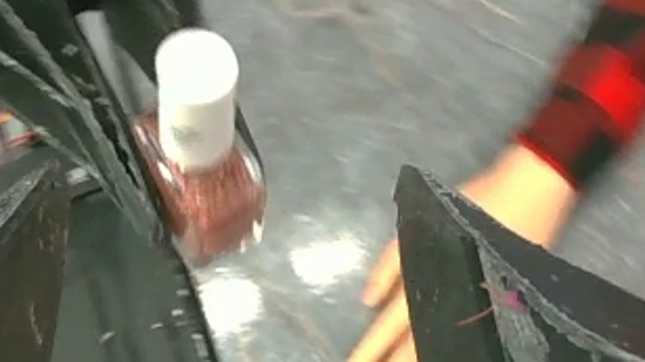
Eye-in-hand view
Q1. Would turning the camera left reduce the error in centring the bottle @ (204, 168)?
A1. yes

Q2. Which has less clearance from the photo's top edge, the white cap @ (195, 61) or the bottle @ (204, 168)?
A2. the white cap

